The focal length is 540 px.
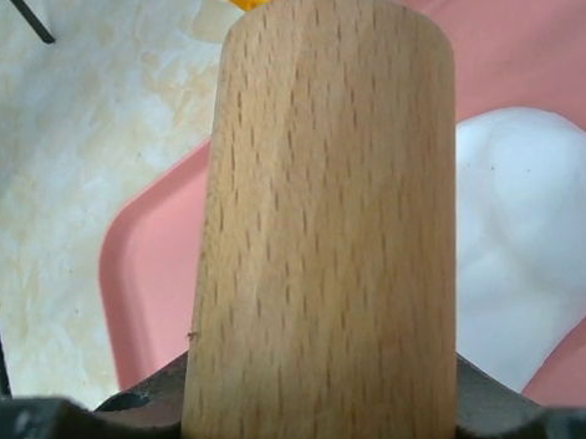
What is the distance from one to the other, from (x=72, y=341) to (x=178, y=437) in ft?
0.993

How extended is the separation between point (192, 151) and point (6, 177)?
0.202 meters

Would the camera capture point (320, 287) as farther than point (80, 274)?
No

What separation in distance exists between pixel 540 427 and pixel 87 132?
1.167ft

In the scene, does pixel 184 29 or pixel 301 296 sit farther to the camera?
pixel 184 29

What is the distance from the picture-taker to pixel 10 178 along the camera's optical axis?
39.8 cm

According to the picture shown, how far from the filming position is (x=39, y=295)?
13.91 inches

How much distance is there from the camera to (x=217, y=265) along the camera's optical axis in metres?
0.067

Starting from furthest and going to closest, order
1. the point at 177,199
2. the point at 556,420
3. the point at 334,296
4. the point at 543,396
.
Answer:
the point at 177,199 > the point at 543,396 > the point at 334,296 > the point at 556,420

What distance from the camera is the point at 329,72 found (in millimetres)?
70

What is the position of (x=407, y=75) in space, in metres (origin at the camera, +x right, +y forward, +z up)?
(0.016, 0.072, 0.019)

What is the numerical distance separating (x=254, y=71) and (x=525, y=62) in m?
0.154

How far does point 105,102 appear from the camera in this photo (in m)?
0.347

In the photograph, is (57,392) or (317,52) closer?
(317,52)

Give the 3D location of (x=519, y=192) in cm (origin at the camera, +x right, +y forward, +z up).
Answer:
(6.8, 15.6, 0.8)

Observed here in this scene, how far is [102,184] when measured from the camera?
0.334 m

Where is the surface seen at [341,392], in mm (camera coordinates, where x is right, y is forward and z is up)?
(5, 55, -18)

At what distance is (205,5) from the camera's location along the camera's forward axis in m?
0.306

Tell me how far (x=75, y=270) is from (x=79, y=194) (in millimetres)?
47

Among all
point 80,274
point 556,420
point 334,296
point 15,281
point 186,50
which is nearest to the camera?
point 556,420

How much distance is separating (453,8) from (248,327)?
0.194m

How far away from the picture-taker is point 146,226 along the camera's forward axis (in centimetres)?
29.9

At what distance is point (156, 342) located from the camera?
0.281 metres
